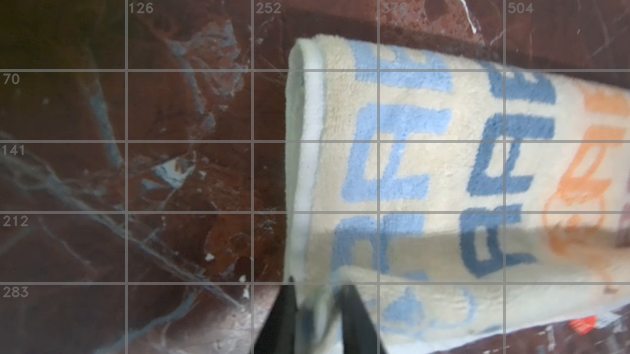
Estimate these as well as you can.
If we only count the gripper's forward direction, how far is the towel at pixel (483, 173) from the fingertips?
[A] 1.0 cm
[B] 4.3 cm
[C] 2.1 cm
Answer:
B
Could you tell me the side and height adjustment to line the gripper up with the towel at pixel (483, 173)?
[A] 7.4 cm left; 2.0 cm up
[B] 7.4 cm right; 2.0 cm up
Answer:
B
